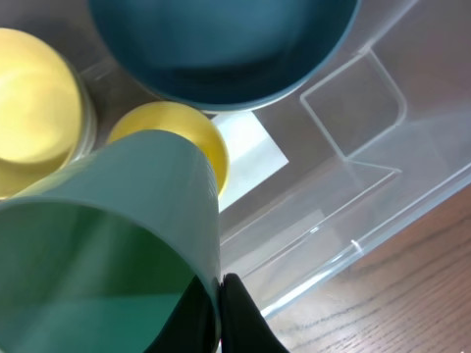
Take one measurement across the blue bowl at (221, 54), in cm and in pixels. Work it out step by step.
Physical span ≈ 13.1 cm
Edges: (114, 55), (331, 55)
Apparent span = 331 - 114 = 217 px
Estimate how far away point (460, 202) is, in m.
0.28
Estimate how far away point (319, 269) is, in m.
0.15
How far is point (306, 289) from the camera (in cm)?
15.3
